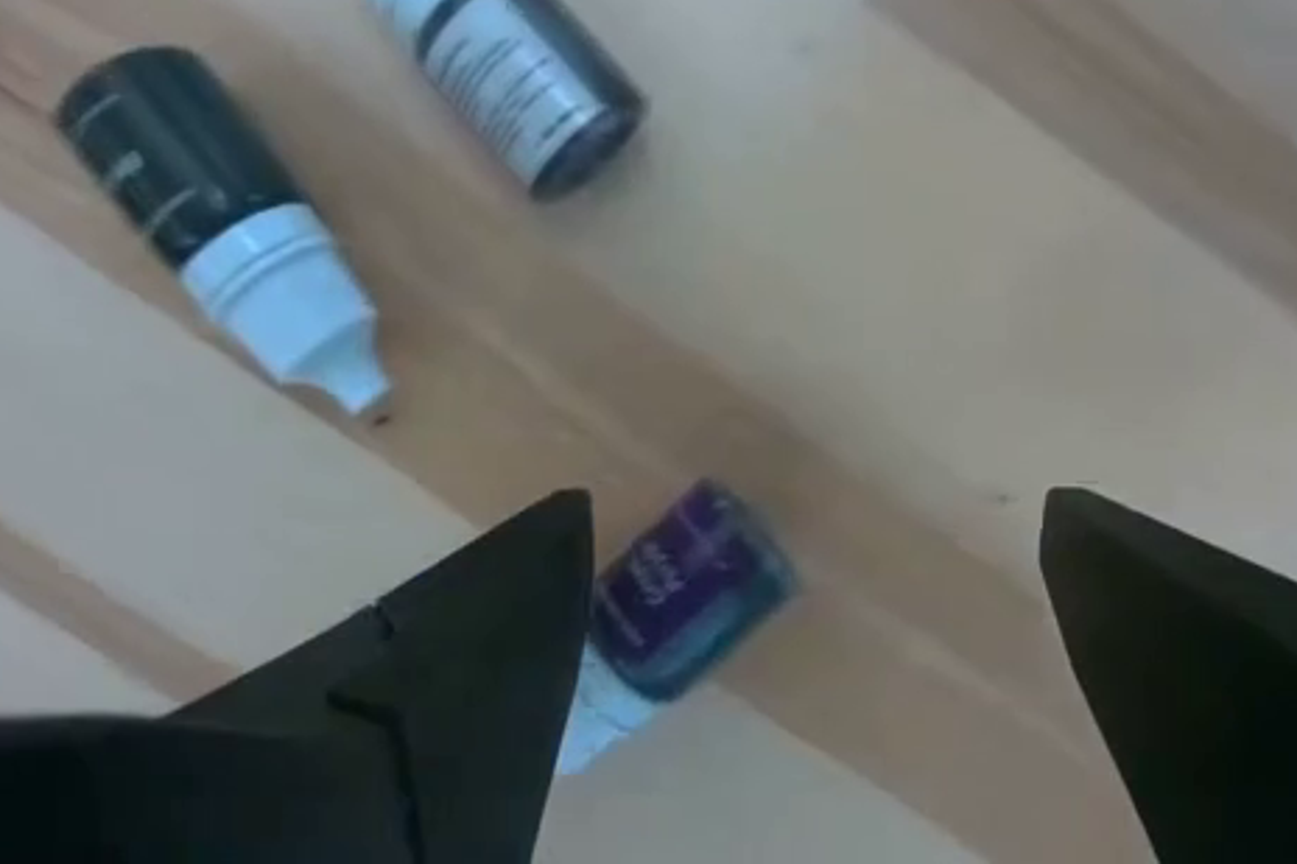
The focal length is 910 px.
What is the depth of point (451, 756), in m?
0.066
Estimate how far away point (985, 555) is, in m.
0.129
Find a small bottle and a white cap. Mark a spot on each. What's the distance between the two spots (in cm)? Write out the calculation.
Small bottle: pixel (515, 62), depth: about 10.4 cm
White cap: pixel (272, 286), depth: about 10.7 cm
Gap across the image: about 3.9 cm
Depth gap = 10.7 - 10.4 = 0.3 cm
Distance = sqrt(gap across the image^2 + depth gap^2) = sqrt(3.9^2 + 0.3^2) = 3.9 cm
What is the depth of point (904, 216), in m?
0.126
